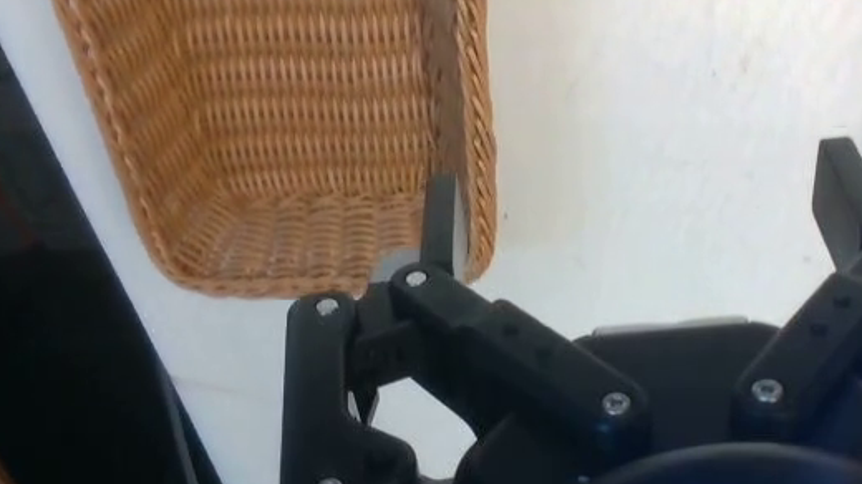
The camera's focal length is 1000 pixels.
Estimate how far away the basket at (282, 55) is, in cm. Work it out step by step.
Actual span: about 19.7 cm
Edge pixels: (92, 99), (488, 99)
Span in the image = 488 - 92 = 396 px
Depth = focal length * actual span / span in the image = 1000 * 19.7 / 396 = 49.7 cm
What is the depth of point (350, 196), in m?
0.615
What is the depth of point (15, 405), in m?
1.454
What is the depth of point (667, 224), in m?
0.648
